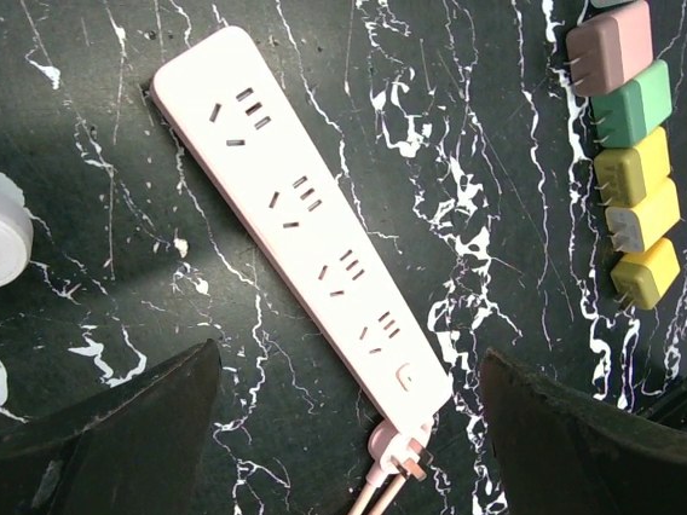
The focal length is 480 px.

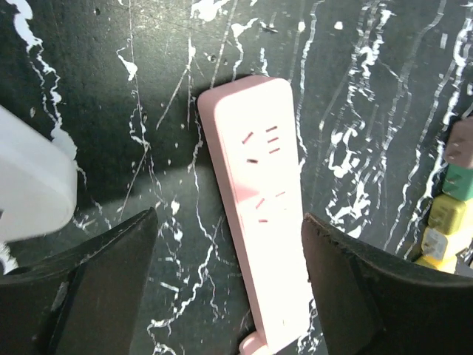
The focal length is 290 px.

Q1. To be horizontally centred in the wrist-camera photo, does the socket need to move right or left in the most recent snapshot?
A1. left

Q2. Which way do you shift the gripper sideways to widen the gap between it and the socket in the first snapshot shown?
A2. right

